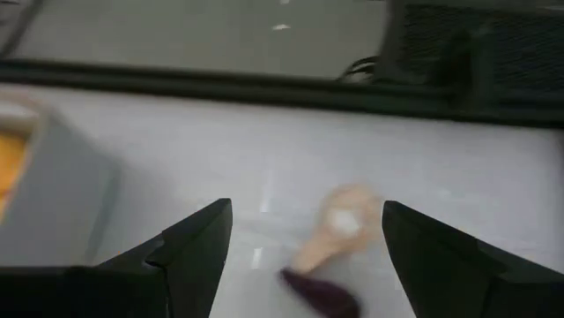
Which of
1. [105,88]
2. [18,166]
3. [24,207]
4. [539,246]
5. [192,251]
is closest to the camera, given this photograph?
[192,251]

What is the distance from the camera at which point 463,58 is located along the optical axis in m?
0.215

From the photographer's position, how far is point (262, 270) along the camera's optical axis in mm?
203

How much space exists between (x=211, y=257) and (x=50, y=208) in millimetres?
155

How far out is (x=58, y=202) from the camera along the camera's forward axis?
181mm

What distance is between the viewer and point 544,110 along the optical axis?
0.675 feet

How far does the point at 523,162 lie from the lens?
208 millimetres

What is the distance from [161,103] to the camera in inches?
10.44

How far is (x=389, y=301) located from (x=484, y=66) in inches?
6.96

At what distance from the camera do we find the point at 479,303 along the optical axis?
2.44 inches

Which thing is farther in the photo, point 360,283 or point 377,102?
point 377,102

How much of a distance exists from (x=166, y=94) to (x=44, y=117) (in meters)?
0.106

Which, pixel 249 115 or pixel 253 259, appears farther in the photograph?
pixel 249 115

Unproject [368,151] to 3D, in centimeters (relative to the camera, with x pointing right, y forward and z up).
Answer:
(6.6, 22.5, 0.7)

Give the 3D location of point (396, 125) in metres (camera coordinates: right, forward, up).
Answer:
(0.090, 0.230, 0.028)

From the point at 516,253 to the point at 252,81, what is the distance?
23.0 centimetres

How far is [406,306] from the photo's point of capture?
0.608ft
